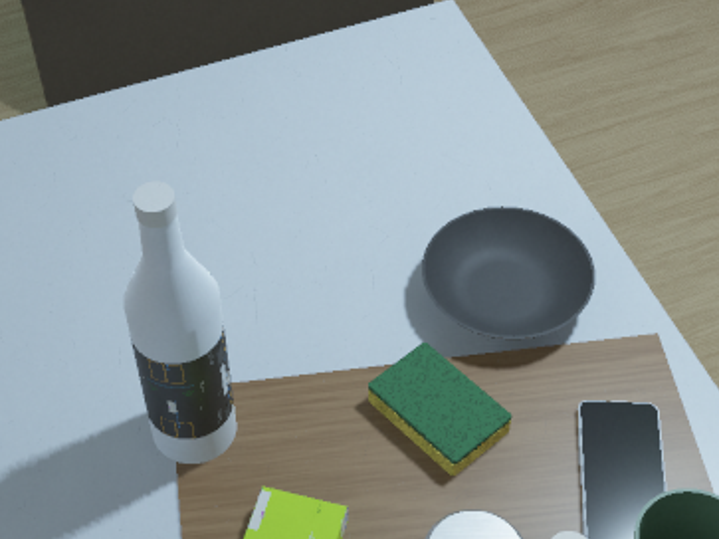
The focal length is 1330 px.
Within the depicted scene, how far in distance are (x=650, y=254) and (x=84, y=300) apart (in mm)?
1270

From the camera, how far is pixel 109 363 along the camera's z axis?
1.23 metres

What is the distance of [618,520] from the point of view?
1111 millimetres

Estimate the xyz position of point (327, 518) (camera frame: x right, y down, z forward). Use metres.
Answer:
(-0.026, 0.206, 1.089)

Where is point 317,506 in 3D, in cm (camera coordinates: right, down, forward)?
(-3.5, 19.8, 109.6)

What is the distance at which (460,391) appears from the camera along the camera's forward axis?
117.4cm

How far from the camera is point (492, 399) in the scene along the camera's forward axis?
1168mm

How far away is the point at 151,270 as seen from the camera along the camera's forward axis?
98.9 centimetres

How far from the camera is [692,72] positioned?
2585mm

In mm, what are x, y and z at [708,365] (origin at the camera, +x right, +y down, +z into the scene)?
(555, 155, 2142)

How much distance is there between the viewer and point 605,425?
117.3cm

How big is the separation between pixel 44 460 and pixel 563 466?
0.46m

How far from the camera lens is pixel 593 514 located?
43.90 inches

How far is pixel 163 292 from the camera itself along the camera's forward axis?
3.263ft
